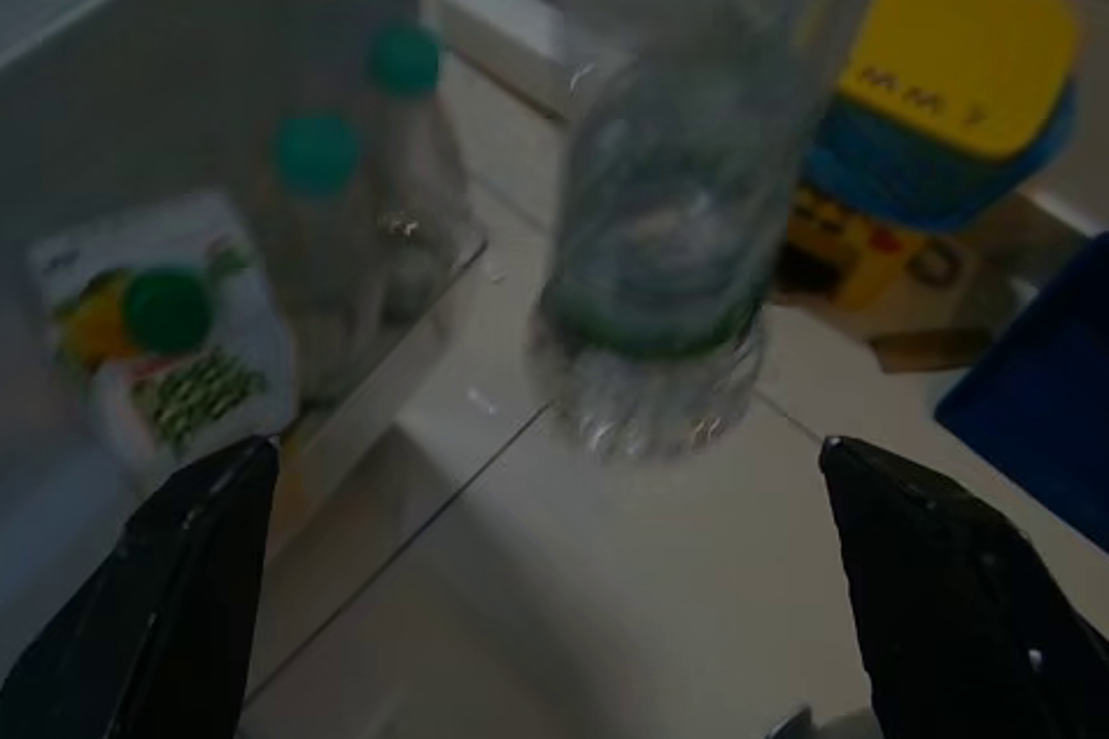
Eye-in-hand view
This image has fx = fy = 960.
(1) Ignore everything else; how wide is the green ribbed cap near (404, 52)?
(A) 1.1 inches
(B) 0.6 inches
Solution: (A) 1.1 inches
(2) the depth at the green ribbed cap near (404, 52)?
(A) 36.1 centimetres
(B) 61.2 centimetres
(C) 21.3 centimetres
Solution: (A) 36.1 centimetres
